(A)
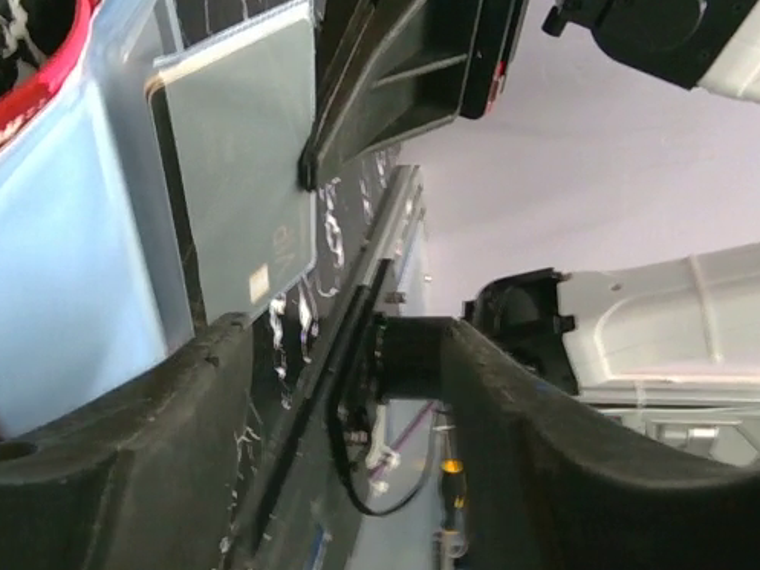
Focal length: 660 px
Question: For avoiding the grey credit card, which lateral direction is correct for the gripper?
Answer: right

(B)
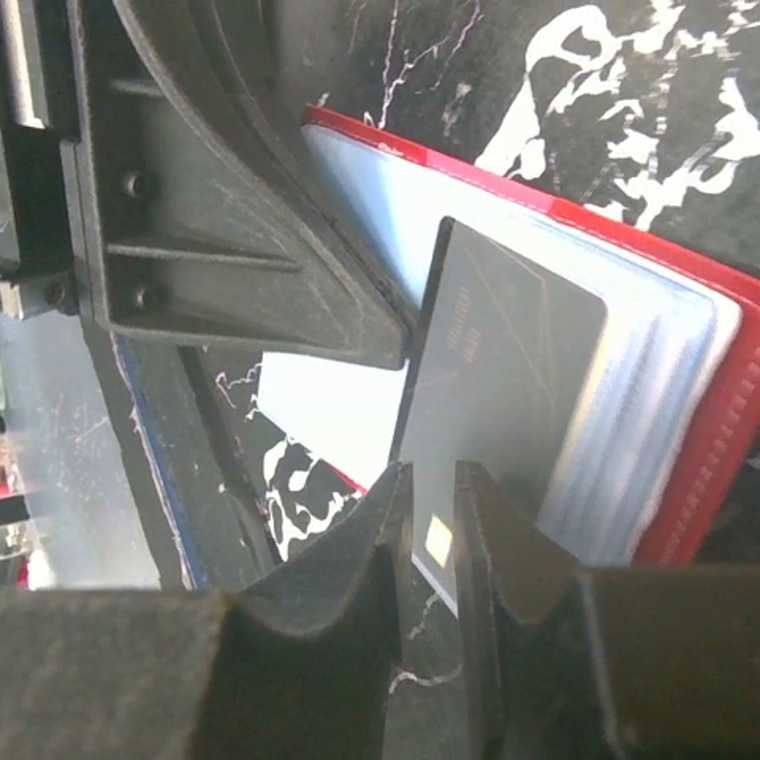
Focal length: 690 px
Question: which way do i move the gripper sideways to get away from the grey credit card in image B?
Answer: left

